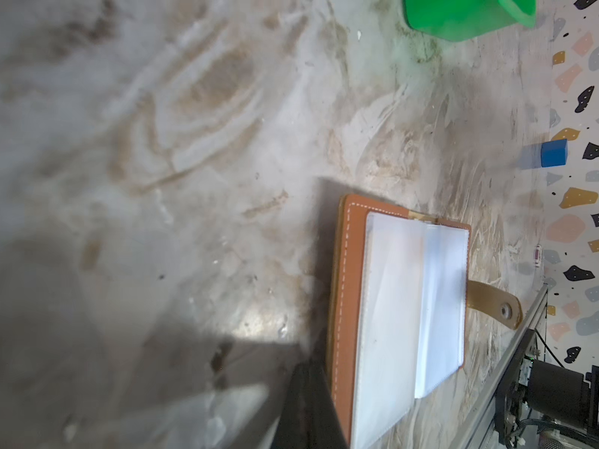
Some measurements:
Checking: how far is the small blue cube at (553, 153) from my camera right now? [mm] Maybe 413 millimetres.
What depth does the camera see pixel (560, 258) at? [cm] Close to 53.2 centimetres.
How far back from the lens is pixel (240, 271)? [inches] Looks like 3.1 inches.
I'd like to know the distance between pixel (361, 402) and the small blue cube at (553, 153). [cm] Straight line: 53.9 centimetres.
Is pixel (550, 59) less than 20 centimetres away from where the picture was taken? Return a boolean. False
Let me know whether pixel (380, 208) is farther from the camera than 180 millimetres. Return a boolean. False
